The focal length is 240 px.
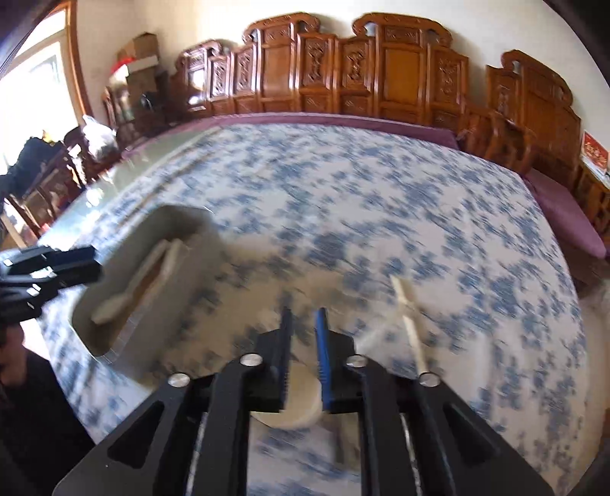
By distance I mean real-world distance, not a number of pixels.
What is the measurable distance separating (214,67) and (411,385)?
6.199 feet

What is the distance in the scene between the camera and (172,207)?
281mm

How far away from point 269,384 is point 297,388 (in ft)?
0.38

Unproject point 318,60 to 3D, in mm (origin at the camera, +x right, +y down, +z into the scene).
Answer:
(83, -1075, 948)

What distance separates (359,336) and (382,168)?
0.33 m

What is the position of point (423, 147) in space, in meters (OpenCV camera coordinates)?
(0.298, -0.275, 0.483)

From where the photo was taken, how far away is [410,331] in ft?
0.64

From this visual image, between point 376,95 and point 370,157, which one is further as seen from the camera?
point 376,95

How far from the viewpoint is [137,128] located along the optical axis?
126.2 centimetres

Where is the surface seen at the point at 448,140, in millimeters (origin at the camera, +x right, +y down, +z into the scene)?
(636, -511, 793)

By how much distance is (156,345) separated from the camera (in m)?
0.19

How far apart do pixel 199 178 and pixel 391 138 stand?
470 millimetres

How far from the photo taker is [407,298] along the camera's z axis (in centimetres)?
22.0

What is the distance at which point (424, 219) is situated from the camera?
11.73 inches

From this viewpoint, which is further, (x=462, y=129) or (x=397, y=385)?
(x=462, y=129)

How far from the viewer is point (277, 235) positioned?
0.30 meters

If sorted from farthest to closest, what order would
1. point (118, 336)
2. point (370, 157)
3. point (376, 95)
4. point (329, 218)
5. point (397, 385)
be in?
point (376, 95) → point (370, 157) → point (329, 218) → point (118, 336) → point (397, 385)

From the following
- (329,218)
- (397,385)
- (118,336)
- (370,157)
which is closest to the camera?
(397,385)

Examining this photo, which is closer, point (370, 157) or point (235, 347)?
point (235, 347)

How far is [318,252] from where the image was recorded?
0.27m

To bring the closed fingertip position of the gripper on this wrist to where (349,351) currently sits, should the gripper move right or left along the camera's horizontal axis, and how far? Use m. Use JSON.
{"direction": "right", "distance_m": 0.017}

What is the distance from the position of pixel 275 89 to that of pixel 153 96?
3.457 feet

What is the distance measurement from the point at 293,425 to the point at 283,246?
0.644 feet

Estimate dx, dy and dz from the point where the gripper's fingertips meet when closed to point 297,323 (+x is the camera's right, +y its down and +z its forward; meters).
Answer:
(-0.006, 0.025, 0.085)

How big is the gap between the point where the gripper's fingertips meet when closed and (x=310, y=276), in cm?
12.2

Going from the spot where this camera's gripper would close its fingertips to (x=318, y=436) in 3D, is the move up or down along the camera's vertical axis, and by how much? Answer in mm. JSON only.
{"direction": "down", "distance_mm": 102}

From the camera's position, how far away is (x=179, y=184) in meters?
0.43
